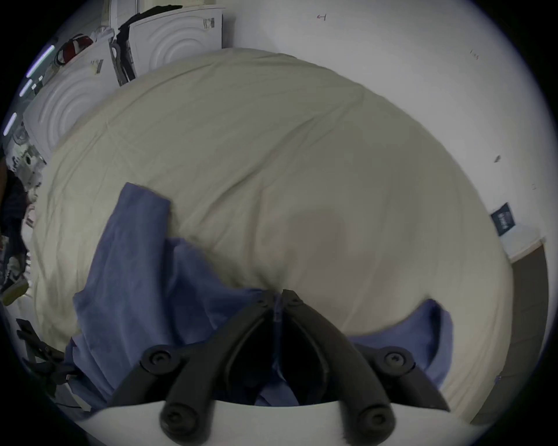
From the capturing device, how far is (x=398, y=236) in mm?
136

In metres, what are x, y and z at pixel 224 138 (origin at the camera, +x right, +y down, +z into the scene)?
(-0.057, -0.088, 0.150)

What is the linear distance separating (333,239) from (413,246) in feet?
0.329

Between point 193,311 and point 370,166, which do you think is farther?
point 370,166

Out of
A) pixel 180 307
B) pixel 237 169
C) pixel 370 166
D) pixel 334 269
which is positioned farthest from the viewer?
pixel 370 166

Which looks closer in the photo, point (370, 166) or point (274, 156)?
point (274, 156)

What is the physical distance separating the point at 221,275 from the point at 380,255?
5.02 inches

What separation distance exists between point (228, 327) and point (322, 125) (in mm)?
234

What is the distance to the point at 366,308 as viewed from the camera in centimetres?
10.3

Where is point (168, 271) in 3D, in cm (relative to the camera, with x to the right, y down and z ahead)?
(-7.7, 3.4, 9.5)

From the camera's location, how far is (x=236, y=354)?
5.1cm

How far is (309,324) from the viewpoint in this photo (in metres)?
0.068

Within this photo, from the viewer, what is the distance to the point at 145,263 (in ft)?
0.293

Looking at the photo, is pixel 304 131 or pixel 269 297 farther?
pixel 304 131

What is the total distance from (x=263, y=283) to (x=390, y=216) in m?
0.140

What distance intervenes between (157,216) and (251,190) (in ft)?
0.258

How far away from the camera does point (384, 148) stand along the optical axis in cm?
20.6

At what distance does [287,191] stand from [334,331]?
105mm

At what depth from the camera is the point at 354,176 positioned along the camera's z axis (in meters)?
0.158

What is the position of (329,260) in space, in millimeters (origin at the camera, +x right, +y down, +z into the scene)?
(37, 27, 115)

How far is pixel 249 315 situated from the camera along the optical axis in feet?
0.248

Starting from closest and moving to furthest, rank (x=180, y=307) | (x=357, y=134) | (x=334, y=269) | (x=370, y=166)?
(x=180, y=307) → (x=334, y=269) → (x=370, y=166) → (x=357, y=134)

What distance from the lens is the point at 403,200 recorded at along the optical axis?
161 millimetres
